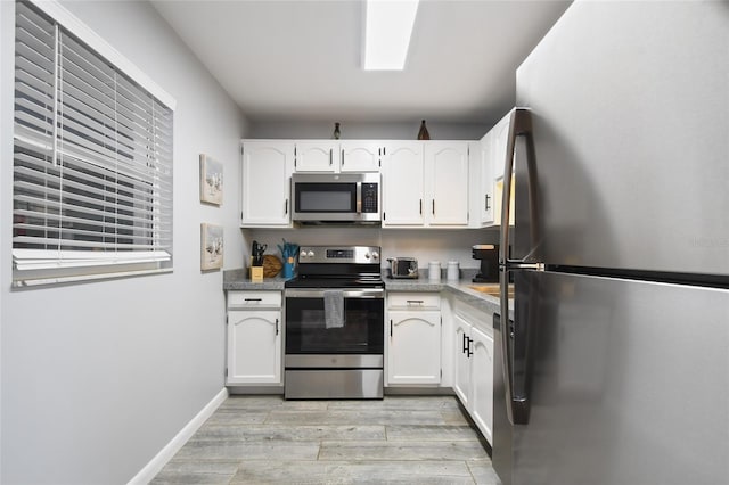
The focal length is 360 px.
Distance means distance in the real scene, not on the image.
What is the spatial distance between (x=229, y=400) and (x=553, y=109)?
2.95 meters

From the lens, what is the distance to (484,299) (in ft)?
6.50

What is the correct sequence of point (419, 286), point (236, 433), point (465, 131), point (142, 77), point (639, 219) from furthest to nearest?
1. point (465, 131)
2. point (419, 286)
3. point (236, 433)
4. point (142, 77)
5. point (639, 219)

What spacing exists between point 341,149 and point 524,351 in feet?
8.86

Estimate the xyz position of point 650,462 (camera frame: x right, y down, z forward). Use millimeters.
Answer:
(378, 291, 479)

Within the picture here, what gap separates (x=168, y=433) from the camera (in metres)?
1.98

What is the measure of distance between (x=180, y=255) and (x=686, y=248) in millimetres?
2183

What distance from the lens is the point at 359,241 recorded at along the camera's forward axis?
11.6 ft

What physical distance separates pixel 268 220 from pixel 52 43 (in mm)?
2030

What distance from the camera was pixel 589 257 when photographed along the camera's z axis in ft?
1.98

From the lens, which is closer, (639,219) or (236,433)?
(639,219)

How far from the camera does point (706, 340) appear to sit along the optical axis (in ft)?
1.34

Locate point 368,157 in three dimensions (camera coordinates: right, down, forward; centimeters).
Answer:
(4, -75, 321)

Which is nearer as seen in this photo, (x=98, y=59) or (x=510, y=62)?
(x=98, y=59)

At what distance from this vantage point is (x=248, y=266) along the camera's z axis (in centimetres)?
335

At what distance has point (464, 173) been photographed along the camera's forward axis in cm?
322

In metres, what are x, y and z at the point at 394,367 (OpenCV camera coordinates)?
(0.24, 0.99, 2.89)

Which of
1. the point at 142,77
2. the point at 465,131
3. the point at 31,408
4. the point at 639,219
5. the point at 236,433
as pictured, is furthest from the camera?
the point at 465,131

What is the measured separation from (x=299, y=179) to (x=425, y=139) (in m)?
1.21

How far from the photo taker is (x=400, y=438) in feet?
7.38

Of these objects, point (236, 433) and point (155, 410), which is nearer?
point (155, 410)

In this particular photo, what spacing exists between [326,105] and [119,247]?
6.79 ft

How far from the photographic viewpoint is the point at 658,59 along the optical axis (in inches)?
18.7
